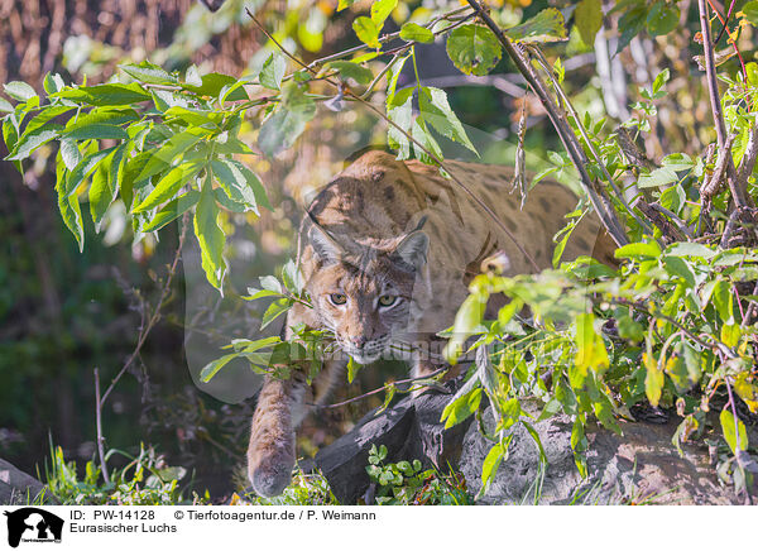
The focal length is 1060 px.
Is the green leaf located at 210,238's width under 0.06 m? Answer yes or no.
yes
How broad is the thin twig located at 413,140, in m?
roughly 0.005 m
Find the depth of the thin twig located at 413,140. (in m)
About 1.510 m from the camera.
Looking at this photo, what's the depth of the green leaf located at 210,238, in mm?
Roughly 1473 mm from the viewpoint.
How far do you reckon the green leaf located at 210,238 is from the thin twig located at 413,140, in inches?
It's about 12.6 in.
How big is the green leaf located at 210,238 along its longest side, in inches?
It's about 5.8 in long.
